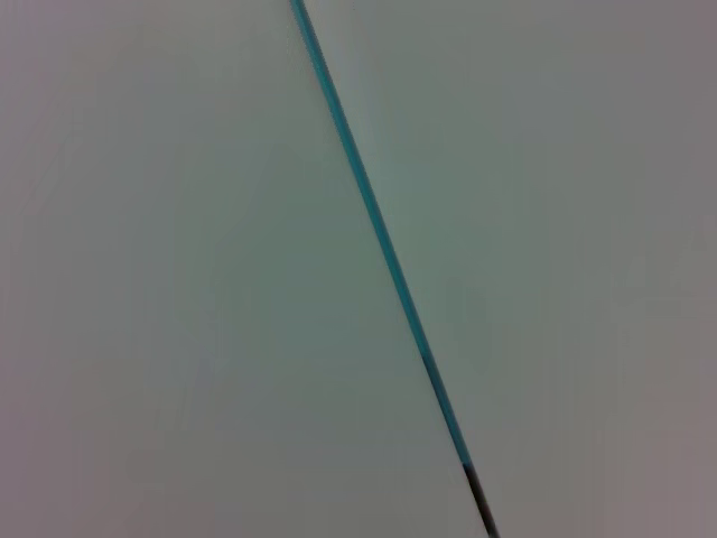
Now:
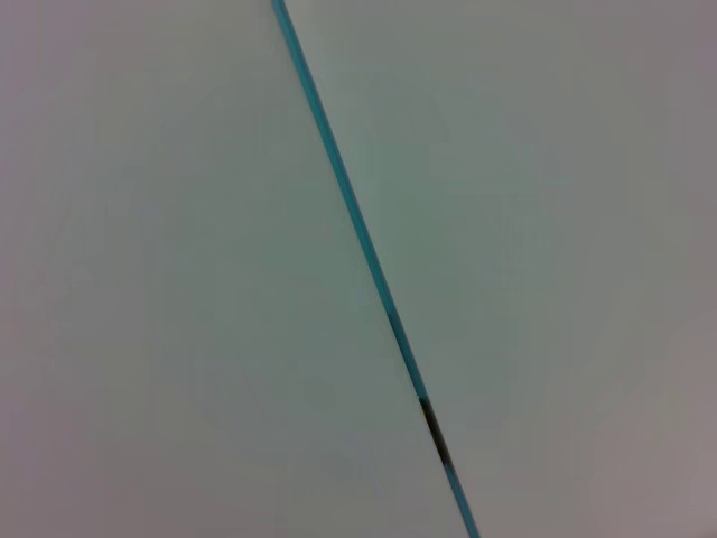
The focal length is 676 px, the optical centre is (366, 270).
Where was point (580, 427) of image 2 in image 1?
[538, 364]
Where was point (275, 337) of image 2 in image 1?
[221, 272]
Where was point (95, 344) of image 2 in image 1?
[29, 277]
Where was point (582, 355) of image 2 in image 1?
[540, 291]
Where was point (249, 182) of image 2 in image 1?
[190, 104]
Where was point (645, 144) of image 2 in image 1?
[609, 69]
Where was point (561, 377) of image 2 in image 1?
[519, 313]
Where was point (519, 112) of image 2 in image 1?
[477, 33]
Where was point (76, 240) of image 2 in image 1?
[5, 165]
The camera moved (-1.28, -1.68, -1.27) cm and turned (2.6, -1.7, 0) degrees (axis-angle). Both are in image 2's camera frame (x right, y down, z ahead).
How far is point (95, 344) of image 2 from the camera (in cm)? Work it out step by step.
In image 1: (29, 277)
Lens distortion: small
Without the rotation = (29, 277) rotated by (-2.6, 1.7, 0) degrees = (53, 307)
Disparity in x = 53 - 95 = -42 px
Pixels from centre = 53 - 366 = -313 px
Depth = (focal length × move right - pixels from centre × move ahead) / disparity = (676 × (-1.28) - (-313) × (-1.27)) / (-42) = (-865.28 - 397.51) / (-42) = -1262.79 / (-42) = 30.1 cm
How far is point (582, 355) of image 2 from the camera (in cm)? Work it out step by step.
In image 1: (540, 291)
Lens distortion: small
Without the rotation = (540, 291) rotated by (-2.6, 1.7, 0) degrees = (562, 322)
Disparity in y = 322 - 355 = -33 px
Pixels from centre = 322 - 270 = 52 px
Depth = (focal length × move down - pixels from centre × move ahead) / disparity = (676 × (-1.68) - 52 × (-1.27)) / (-33) = (-1135.68 - (-66.04)) / (-33) = -1069.64 / (-33) = 32.4 cm
